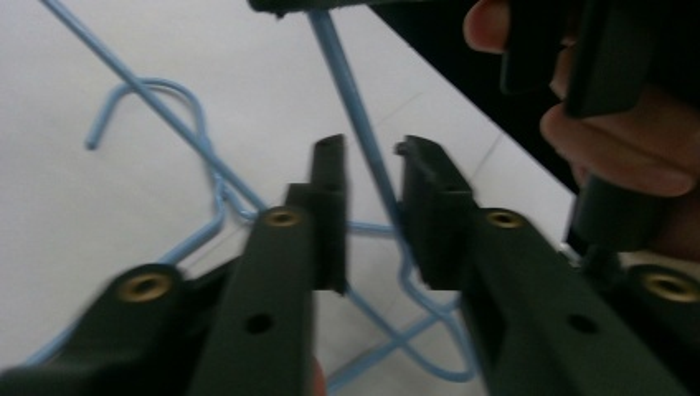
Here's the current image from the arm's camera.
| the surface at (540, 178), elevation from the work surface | 0.0 inches |
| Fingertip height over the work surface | 4.0 inches |
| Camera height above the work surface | 6.9 inches |
